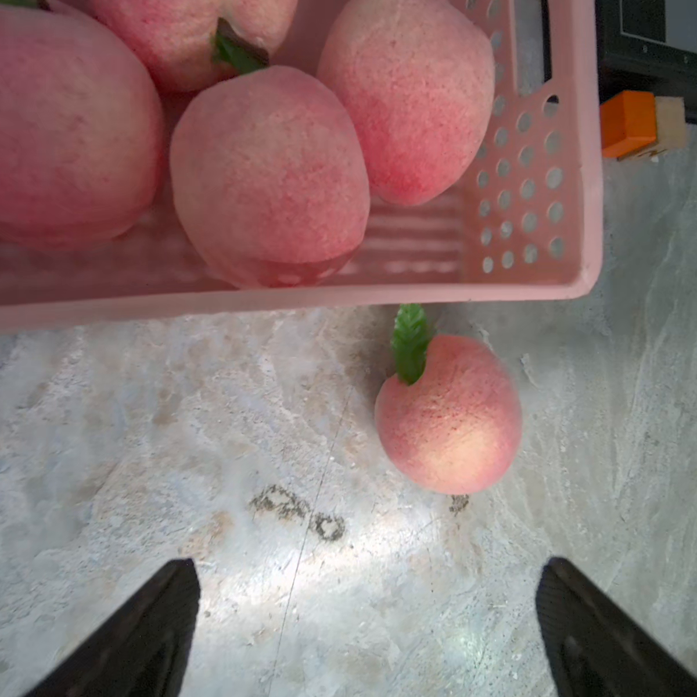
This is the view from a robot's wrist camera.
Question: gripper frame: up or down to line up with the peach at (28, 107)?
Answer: In the end effector's frame, pointing straight at the peach at (28, 107) requires the gripper to move up.

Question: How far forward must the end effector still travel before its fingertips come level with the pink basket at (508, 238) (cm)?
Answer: 15.0 cm ahead.

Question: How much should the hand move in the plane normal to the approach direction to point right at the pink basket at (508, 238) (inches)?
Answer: It's 3.0 in to the right and 1.8 in up.

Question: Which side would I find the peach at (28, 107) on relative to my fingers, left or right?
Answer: Left, that's it.

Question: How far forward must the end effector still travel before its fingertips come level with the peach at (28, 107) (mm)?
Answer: The peach at (28, 107): 66 mm.

